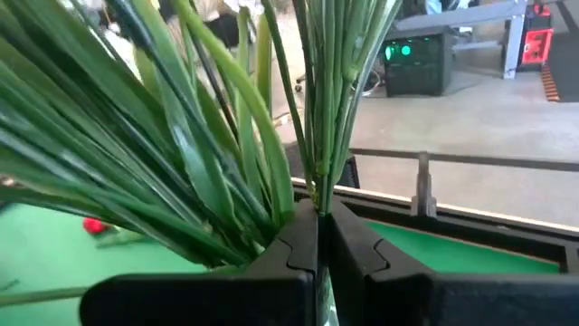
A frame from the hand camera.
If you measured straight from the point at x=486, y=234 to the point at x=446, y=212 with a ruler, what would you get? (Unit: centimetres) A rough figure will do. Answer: About 4 centimetres
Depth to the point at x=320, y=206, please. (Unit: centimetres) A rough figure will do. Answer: About 10 centimetres
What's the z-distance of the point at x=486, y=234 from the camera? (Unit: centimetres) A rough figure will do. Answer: About 26 centimetres
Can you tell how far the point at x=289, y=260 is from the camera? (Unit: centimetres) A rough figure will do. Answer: About 6 centimetres
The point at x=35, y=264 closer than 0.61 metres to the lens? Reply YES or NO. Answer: YES
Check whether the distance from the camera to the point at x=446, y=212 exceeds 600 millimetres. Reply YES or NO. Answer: NO
